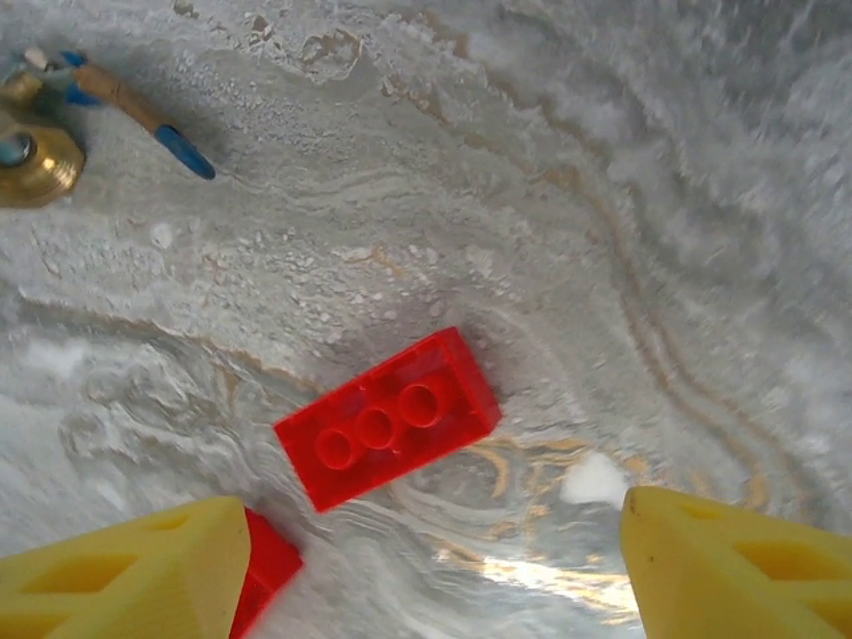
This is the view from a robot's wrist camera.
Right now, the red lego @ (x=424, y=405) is 5.6 cm from the gripper tips.
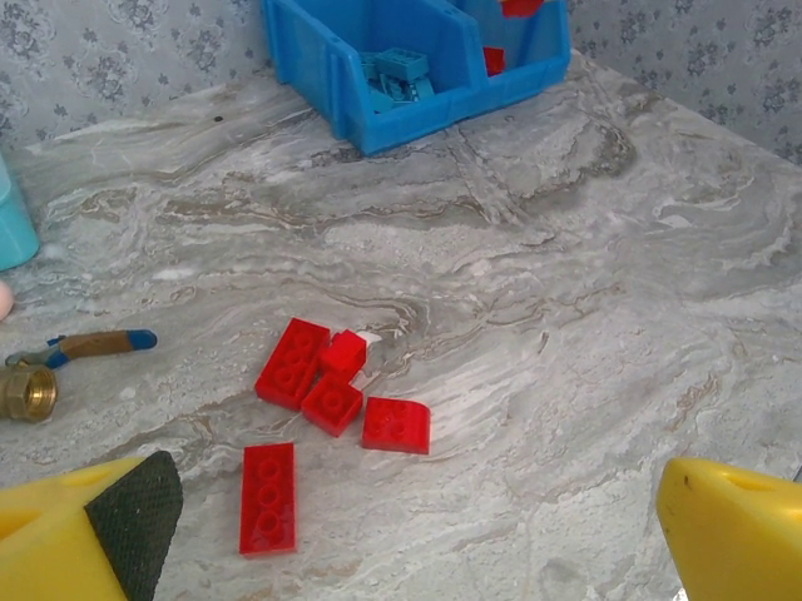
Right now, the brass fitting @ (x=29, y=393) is 34.6 cm from the gripper tips.
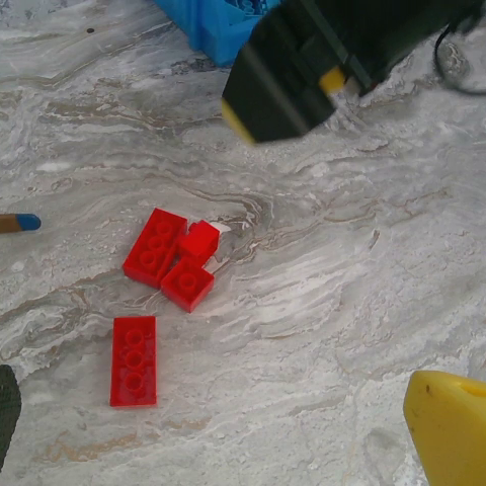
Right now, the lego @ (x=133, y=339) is 21.4 cm from the gripper tips.
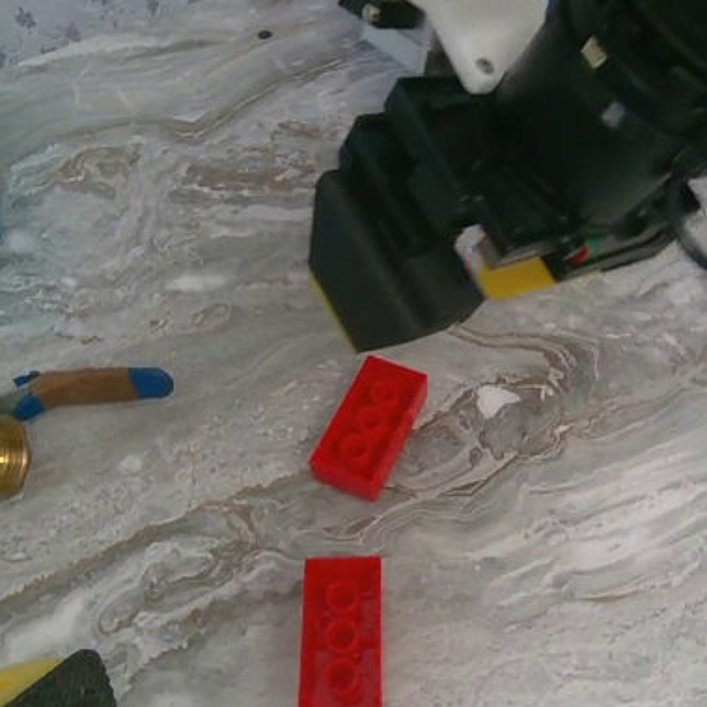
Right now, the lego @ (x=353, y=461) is 24.1 cm from the gripper tips.
